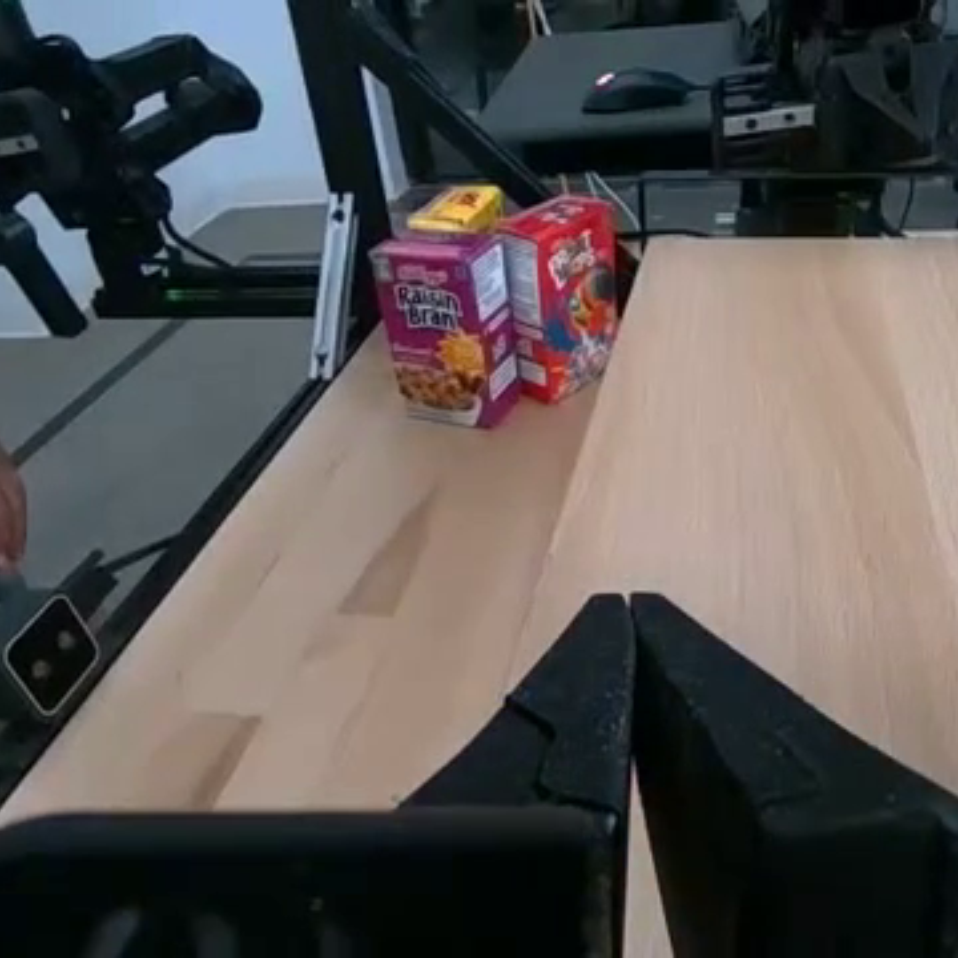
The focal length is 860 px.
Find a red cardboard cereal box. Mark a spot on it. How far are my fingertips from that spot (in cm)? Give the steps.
Where the fingertips would meet: at (637, 626), depth ≈ 10.9 cm
Red cardboard cereal box: at (557, 238), depth ≈ 55.6 cm
Ahead = object depth - fingertip depth = 55.6 - 10.9 = 44.7 cm
Right of the fingertips ≈ -0.8 cm
Down from the fingertips ≈ -17.4 cm
Straight-line distance = sqrt(ahead^2 + right^2 + down^2) = sqrt(44.7^2 + (-0.8)^2 + (-17.4)^2) = 48.0 cm
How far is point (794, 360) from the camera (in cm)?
32.6
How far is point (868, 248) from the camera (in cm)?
40.7
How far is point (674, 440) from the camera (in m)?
0.288
